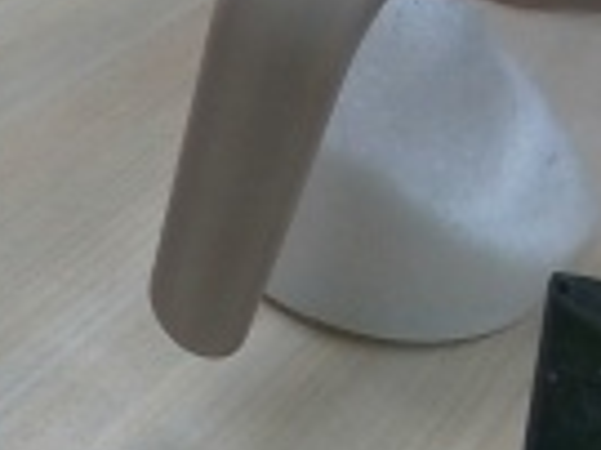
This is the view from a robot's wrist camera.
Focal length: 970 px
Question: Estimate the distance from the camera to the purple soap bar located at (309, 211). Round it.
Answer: I can't tell, because I don't see any purple soap bar.

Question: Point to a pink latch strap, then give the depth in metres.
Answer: There isn't a pink latch strap in this view.

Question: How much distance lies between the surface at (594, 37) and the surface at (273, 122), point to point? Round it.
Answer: About 0.05 meters.

